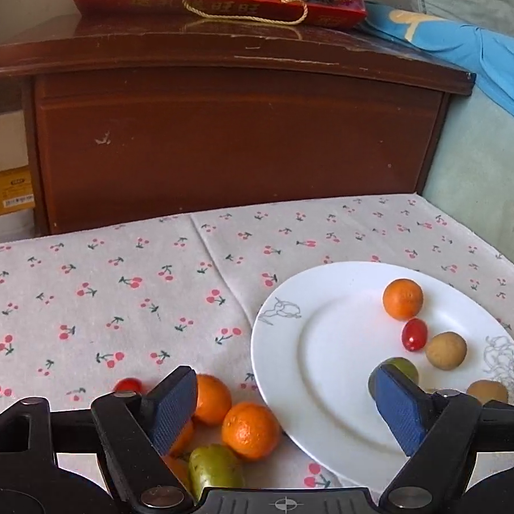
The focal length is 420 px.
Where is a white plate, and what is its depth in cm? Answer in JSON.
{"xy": [322, 328], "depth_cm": 29.1}
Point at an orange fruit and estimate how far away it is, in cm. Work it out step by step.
Position in the image: (250, 430)
Edge pixels: (228, 412), (275, 448)
Size in the image = √((275 − 228)² + (448 − 412)²) = 59 px
True size ≈ 3.0 cm
Distance from the camera = focal length × true size / size in the image = 420 × 3.0 / 59 = 21.4 cm
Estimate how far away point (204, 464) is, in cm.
18.2
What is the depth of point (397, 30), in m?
0.523
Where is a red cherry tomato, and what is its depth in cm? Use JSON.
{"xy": [414, 336], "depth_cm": 28.1}
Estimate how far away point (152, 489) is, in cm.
6.2
